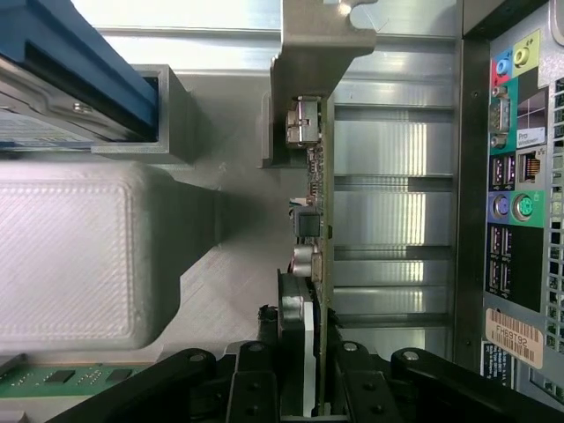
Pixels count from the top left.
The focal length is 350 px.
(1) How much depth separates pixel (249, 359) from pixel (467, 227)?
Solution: 86 millimetres
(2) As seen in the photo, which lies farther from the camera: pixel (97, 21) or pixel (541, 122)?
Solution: Pixel (97, 21)
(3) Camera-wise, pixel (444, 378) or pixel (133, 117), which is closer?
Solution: Pixel (444, 378)
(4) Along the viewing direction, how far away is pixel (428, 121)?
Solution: 197 millimetres
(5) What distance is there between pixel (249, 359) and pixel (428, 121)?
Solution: 166 millimetres
